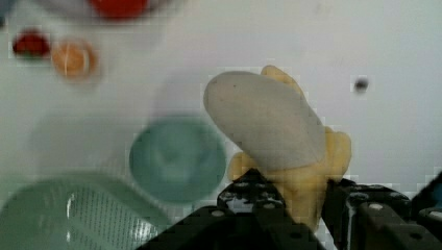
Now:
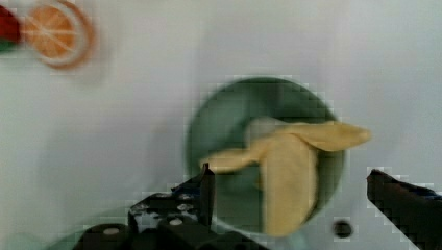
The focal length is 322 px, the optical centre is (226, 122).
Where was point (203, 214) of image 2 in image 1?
on the gripper
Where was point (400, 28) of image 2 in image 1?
[419, 50]
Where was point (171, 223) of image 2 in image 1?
on the gripper
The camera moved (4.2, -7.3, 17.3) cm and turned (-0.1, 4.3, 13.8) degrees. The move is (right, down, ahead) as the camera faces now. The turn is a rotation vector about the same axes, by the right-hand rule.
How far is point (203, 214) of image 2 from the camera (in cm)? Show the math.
Same point in image 1: it moves with the camera, so can't triangulate
Depth by eye ≈ 11.5 cm
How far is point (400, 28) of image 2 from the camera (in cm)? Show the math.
Same point in image 1: (419, 50)
Lens distortion: small
Without the rotation = (419, 50) rotated by (0.1, -4.3, -13.8) degrees = (366, 13)
Disparity in x = 366 - 400 = -34 px
Pixels from centre = 366 - 226 = 140 px
Depth = (focal length · move right - pixels from centre · move ahead) / disparity = (322 · 4.2 - 140 · 17.3) / (-34) = (1352.4 - 2422) / (-34) = -1069.6 / (-34) = 31.5 cm
